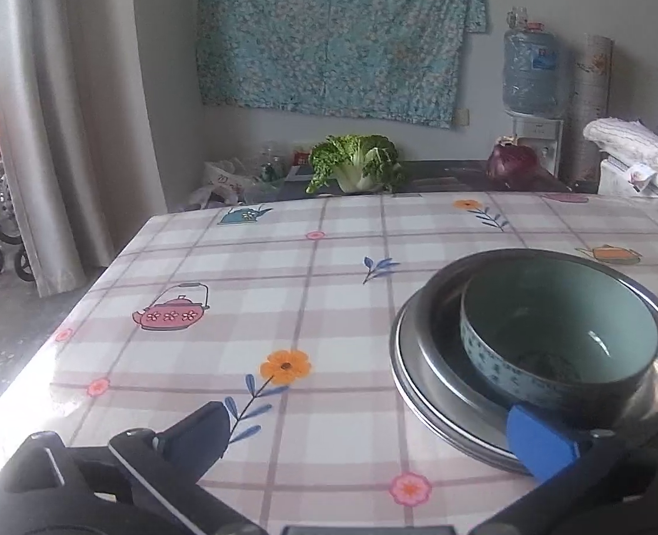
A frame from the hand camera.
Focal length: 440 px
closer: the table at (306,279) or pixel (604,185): table at (306,279)
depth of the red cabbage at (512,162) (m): 0.680
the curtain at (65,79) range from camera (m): 1.246
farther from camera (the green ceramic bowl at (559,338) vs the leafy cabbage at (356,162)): leafy cabbage
